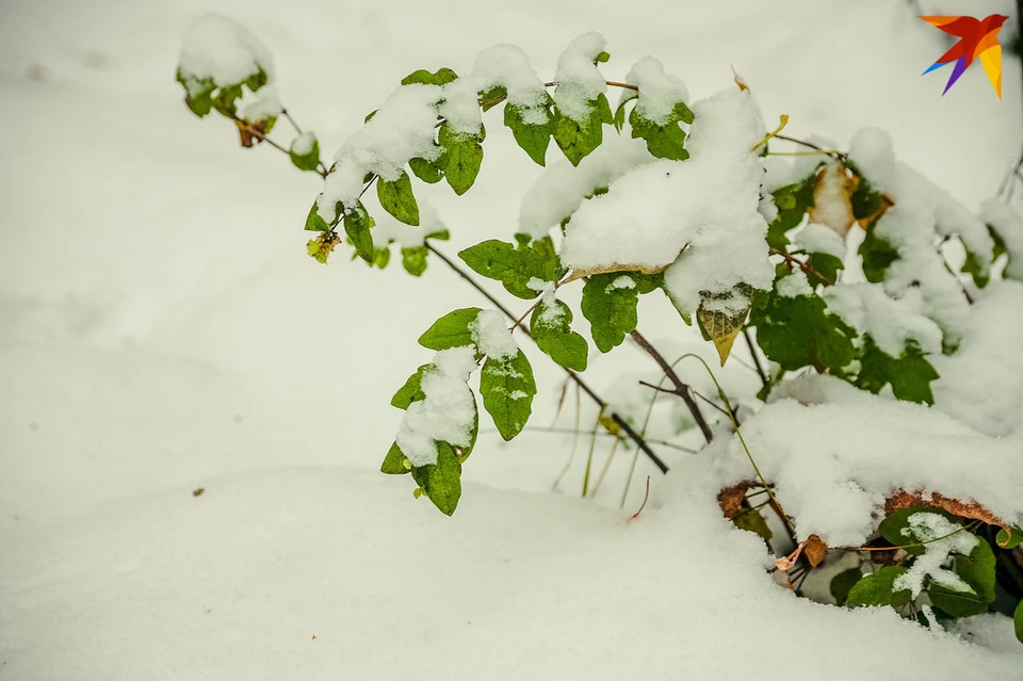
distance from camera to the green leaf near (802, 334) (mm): 341
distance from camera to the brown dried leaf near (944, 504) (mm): 297
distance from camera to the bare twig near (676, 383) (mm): 364
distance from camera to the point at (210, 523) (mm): 371
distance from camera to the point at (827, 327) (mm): 342
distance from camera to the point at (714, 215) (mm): 289
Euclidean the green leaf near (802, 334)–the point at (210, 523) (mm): 309
